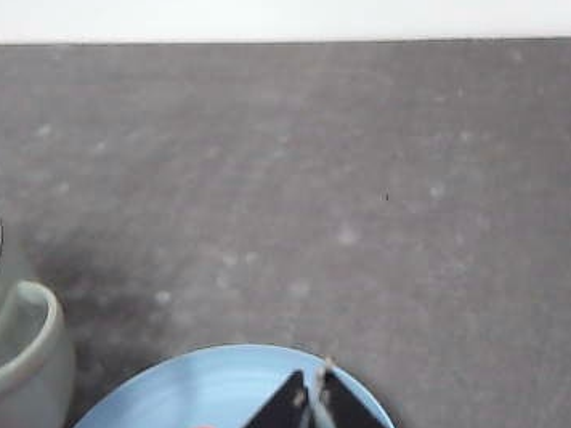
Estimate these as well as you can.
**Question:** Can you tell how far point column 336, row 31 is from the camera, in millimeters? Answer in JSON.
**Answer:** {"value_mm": 813}

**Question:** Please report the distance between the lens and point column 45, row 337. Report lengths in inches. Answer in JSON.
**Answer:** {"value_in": 13.4}

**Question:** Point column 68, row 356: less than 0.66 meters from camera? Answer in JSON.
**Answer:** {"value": true}

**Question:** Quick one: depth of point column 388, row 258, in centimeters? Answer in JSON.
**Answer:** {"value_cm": 52.2}

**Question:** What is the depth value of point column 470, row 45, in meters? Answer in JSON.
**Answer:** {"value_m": 0.758}

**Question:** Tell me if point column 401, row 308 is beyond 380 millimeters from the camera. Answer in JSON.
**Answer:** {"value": true}

